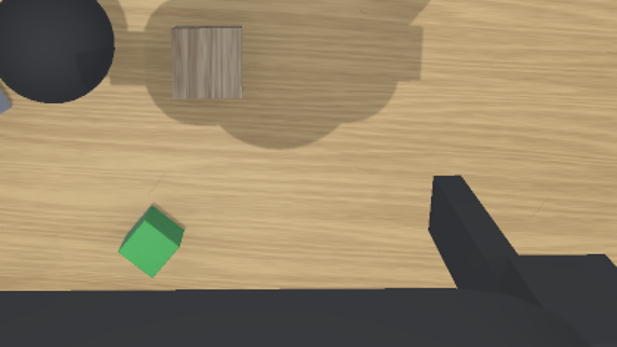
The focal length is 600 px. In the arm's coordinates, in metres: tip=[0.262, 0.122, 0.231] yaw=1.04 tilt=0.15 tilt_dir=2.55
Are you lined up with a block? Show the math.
Block: pixel (207, 62)
Where the gripper would land: (230, 95)
Error right in the image ~ -0.011 m
Error up in the image ~ 0.017 m
Image right, in the arm's axes = (cos(yaw), sin(yaw)) = (cos(1.04), sin(1.04)) = (0.506, 0.862)
Image up, in the arm's axes = (-sin(yaw), cos(yaw)) = (-0.862, 0.506)
Move = error right * image right + error up * image up = -0.011 * (0.506, 0.862) + 0.017 * (-0.862, 0.506) = (-0.020, -0.001) m
Target = tip + move = (0.262, 0.122) + (-0.020, -0.001) = (0.242, 0.121) m
Distance to move = sqrt((-0.020)**2 + (-0.001)**2) = 0.02002 m
Lined up (within 0.02 m)? 0.02002 >= 0.02, so no
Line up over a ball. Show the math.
Ball: pixel (50, 42)
Where the gripper would land: (230, 95)
Error right in the image ~ -0.074 m
Error up in the image ~ 0.031 m
Image right, in the arm's axes = (cos(yaw), sin(yaw)) = (cos(1.04), sin(1.04)) = (0.506, 0.862)
Image up, in the arm's axes = (-sin(yaw), cos(yaw)) = (-0.862, 0.506)
Move = error right * image right + error up * image up = -0.074 * (0.506, 0.862) + 0.031 * (-0.862, 0.506) = (-0.064, -0.048) m
Target = tip + move = (0.262, 0.122) + (-0.064, -0.048) = (0.198, 0.074) m
Distance to move = sqrt((-0.064)**2 + (-0.048)**2) = 0.080 m
Lined up before moving (within 0.02 m)? 0.080 >= 0.02, so no
